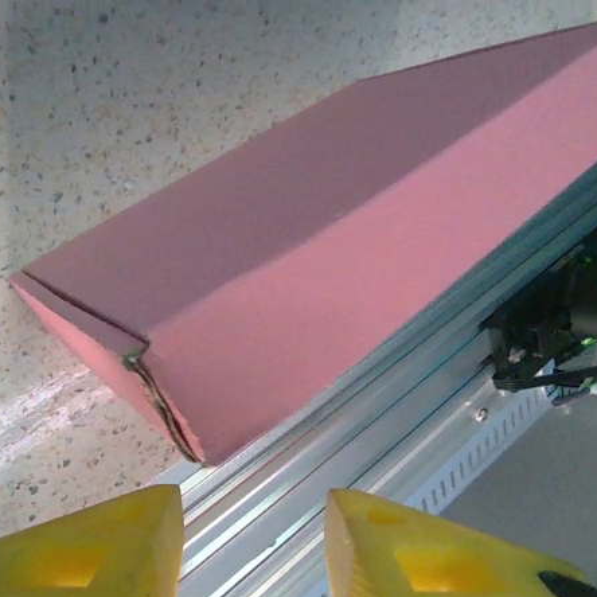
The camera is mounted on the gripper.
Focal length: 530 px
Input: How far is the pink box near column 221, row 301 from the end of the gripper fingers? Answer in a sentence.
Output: The distance from the fingertips to the pink box near column 221, row 301 is 1.6 in.
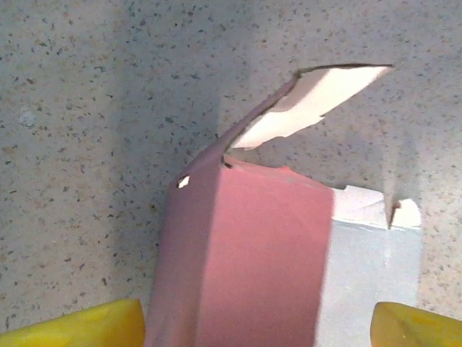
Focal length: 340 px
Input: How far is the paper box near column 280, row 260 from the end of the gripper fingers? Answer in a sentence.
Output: The distance from the fingertips to the paper box near column 280, row 260 is 1.1 in.
